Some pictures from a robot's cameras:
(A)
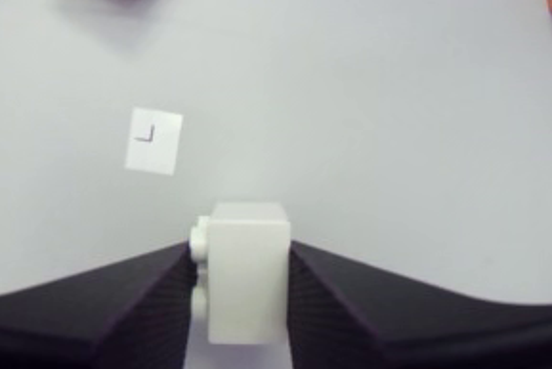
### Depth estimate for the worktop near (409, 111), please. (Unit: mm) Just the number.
141

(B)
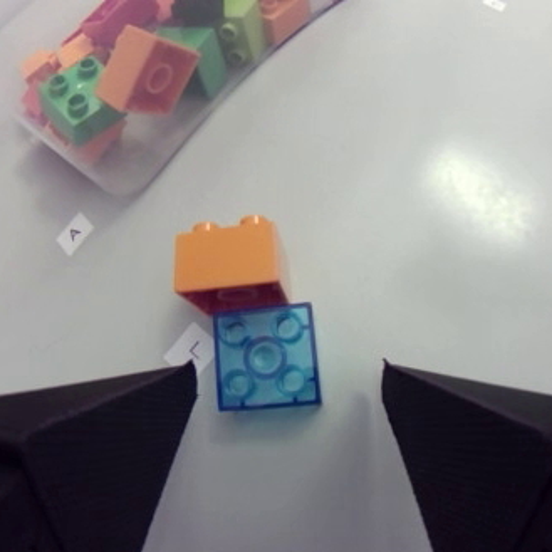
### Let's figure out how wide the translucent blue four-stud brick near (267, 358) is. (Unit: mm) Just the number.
30

